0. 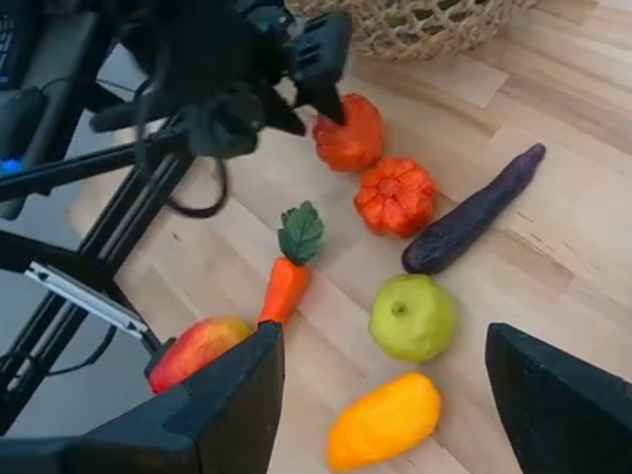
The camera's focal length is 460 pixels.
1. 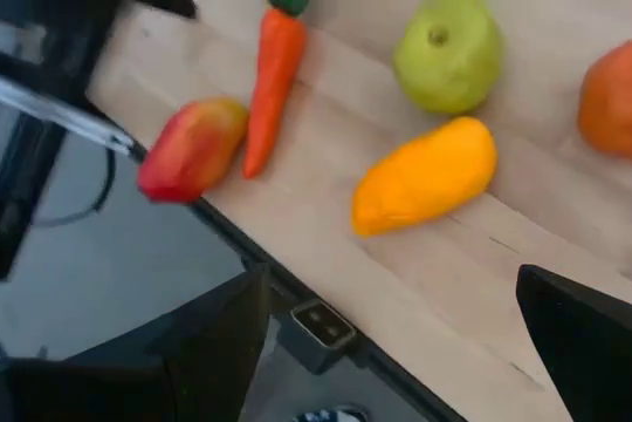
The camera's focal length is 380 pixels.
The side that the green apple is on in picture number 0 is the right.
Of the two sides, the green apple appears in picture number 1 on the right.
